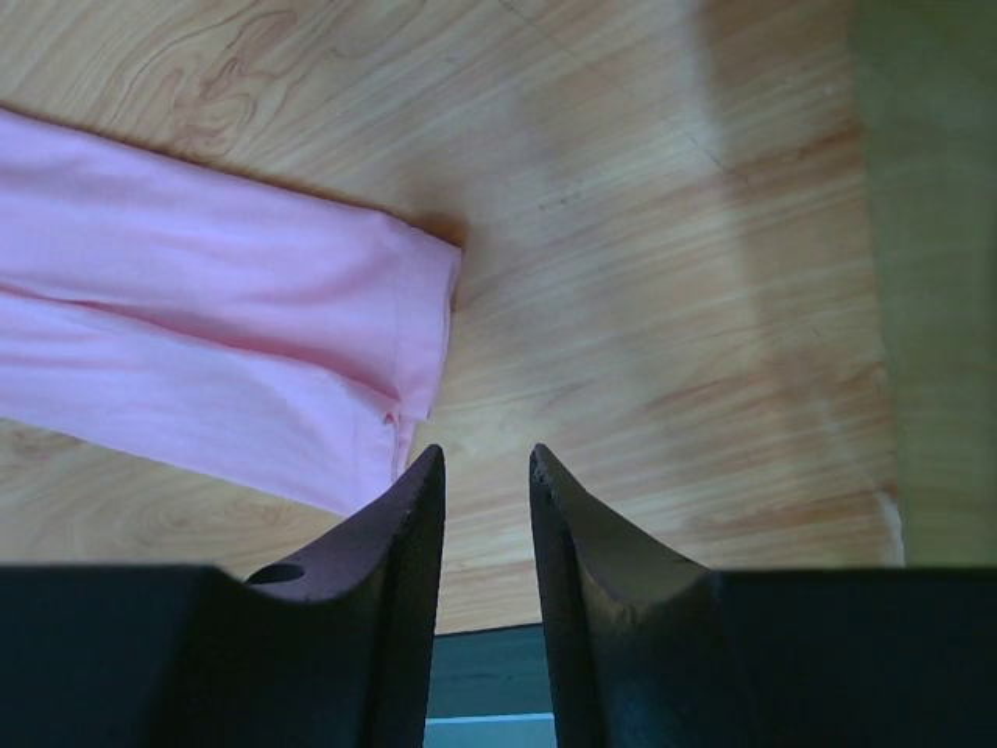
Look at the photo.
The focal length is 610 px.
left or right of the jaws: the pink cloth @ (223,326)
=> Left.
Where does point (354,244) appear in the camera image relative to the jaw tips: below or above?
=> Above.
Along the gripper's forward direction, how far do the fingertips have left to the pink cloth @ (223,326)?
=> 5.2 inches.
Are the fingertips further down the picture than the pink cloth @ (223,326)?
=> Yes.
